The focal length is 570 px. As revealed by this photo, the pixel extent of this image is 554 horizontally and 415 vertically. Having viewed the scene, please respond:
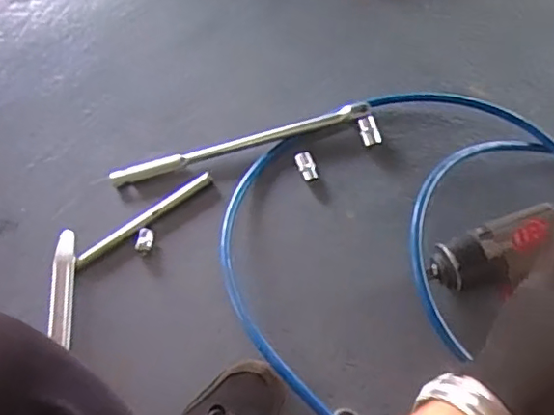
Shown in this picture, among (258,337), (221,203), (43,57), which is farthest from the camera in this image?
(43,57)

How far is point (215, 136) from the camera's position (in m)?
0.818

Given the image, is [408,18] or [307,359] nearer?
[307,359]

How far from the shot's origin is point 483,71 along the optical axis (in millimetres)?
831

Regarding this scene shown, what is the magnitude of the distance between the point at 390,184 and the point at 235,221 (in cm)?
20.9

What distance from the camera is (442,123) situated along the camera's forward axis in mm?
796

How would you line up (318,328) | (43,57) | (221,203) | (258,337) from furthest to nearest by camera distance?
(43,57) > (221,203) > (318,328) > (258,337)

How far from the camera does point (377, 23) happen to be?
864mm

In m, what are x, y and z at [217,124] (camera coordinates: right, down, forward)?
(-0.085, -0.120, 0.819)

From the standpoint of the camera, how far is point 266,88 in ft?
2.726

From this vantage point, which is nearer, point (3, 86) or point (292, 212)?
point (292, 212)

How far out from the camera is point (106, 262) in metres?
0.717

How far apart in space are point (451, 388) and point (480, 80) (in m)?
0.602

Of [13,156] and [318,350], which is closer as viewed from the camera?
[318,350]

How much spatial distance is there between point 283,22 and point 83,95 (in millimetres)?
309

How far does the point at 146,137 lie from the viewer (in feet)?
2.591

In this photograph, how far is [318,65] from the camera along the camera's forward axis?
0.833 metres

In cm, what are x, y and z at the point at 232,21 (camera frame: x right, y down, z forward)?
(-6.6, -27.3, 84.0)

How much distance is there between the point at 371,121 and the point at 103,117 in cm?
36.8

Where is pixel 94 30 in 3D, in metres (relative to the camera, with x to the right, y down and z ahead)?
(-0.274, -0.265, 0.856)

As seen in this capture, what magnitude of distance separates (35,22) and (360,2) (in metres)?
0.495

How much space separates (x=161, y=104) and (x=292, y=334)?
372 mm

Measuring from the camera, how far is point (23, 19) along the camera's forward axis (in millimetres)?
866
